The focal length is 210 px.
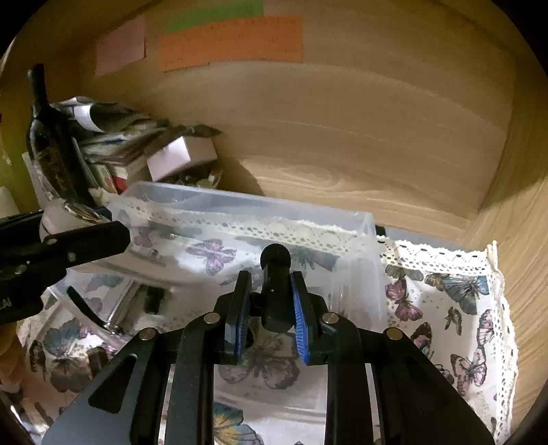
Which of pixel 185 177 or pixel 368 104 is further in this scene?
pixel 185 177

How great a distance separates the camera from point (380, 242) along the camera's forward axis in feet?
0.78

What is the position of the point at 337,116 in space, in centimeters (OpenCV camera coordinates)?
(8.2, -13.3, 21.9)

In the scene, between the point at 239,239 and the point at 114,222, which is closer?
the point at 114,222

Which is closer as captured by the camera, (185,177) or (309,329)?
(309,329)

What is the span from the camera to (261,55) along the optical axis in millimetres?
191

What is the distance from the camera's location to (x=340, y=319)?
76mm

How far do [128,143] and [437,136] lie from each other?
38.5 centimetres

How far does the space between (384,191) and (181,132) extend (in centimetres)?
28.1

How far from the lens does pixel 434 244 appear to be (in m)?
0.22

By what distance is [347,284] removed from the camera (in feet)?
0.64

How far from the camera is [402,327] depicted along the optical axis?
158 millimetres

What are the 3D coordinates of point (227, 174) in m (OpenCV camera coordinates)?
(-0.063, -0.081, 0.312)

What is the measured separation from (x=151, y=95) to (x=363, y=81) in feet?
0.99

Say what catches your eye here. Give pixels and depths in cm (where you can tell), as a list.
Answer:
- black ball-headed rod (276, 267): 12.3 cm
- case (54, 217)
- black handle (84, 307)
- bin (246, 202): 19.4 cm
- butterfly cloth (445, 308)

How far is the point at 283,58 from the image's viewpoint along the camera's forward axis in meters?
0.19

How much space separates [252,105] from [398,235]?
9.96 inches

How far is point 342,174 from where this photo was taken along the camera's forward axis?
26.7 centimetres
